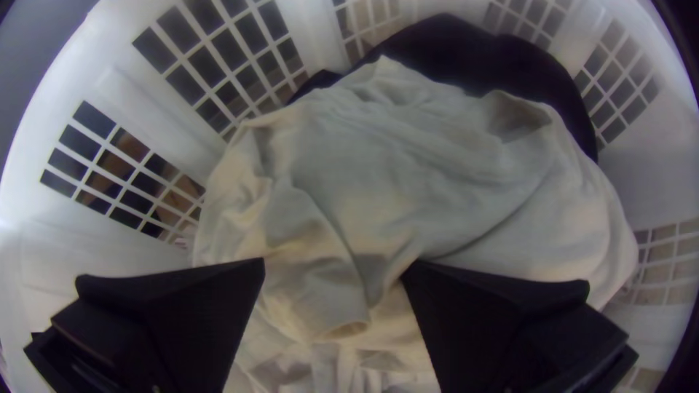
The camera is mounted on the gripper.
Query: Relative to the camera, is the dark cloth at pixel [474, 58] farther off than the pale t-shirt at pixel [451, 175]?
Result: yes
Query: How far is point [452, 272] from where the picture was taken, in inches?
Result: about 3.0 inches
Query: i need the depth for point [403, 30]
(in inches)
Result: about 8.6 inches
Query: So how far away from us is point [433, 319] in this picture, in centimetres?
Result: about 8.1 centimetres
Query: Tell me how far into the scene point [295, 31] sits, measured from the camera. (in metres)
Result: about 0.176 metres
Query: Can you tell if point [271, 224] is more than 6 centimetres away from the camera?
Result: yes
